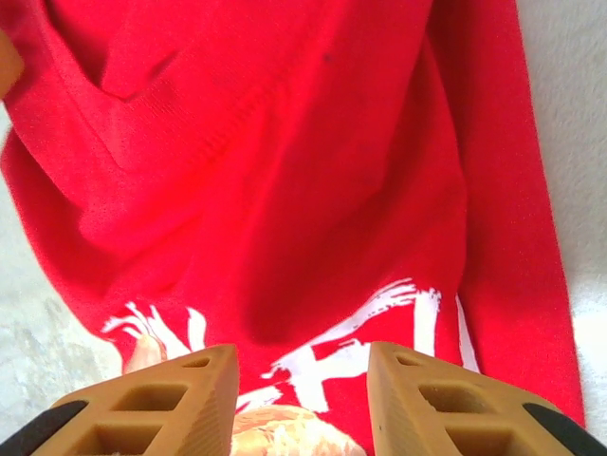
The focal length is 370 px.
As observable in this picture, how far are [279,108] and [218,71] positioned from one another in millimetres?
22

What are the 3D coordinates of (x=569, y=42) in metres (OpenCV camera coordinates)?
(0.065, -0.044, 0.090)

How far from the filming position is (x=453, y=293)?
0.112m

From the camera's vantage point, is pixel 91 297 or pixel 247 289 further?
pixel 91 297

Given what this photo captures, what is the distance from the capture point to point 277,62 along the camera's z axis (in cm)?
10.9

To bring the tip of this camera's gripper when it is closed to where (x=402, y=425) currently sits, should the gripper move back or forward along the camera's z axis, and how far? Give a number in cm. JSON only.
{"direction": "back", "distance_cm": 2.8}

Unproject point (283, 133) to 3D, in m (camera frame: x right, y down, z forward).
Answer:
(-0.005, -0.028, 0.113)

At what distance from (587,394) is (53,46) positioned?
21.3 cm

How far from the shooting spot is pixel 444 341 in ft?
0.375

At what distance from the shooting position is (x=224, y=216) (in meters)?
0.125

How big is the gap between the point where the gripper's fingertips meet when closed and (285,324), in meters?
0.034

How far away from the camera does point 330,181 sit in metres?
0.114

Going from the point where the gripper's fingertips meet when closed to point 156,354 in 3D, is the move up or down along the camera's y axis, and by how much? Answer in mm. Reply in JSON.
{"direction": "down", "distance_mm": 27}

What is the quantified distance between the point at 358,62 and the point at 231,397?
9.3 cm

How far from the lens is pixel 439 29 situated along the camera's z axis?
0.331 feet

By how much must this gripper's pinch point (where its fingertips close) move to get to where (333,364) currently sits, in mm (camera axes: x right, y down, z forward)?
(11, 14, 36)

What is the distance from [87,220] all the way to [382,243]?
0.123m

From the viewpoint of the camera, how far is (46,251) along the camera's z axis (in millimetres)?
160

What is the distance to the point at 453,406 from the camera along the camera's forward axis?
7.3cm

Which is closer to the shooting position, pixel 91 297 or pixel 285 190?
pixel 285 190

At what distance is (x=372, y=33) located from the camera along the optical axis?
99mm

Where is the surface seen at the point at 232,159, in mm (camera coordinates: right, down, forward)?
(-22, -22, 121)

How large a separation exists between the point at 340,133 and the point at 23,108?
139 millimetres

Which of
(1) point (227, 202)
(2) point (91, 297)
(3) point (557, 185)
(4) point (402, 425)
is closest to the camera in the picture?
(4) point (402, 425)

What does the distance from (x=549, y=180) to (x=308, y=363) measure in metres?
0.093

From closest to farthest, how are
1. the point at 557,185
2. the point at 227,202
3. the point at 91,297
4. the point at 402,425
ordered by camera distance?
1. the point at 402,425
2. the point at 557,185
3. the point at 227,202
4. the point at 91,297
